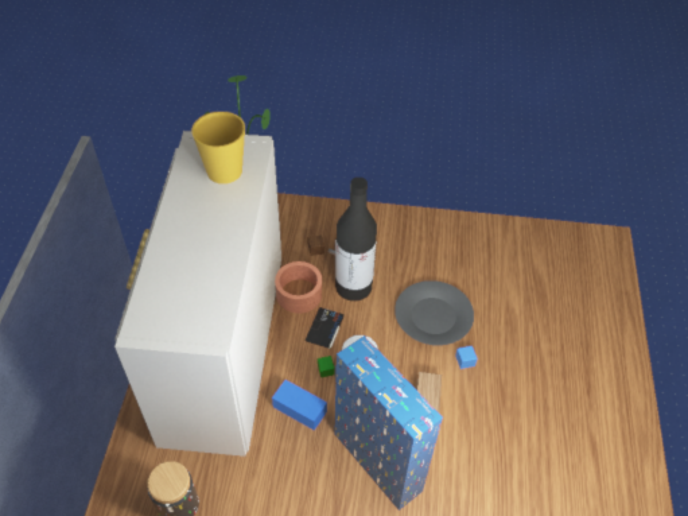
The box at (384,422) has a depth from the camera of 110 cm.
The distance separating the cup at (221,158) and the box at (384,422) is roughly 49 cm.
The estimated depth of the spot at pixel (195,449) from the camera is 130 cm.
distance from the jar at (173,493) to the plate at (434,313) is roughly 62 cm
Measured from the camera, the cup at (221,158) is 120 cm away.
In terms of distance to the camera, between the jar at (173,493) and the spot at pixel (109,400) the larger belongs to the spot at pixel (109,400).
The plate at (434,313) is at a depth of 150 cm.
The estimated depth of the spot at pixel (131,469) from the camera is 129 cm.
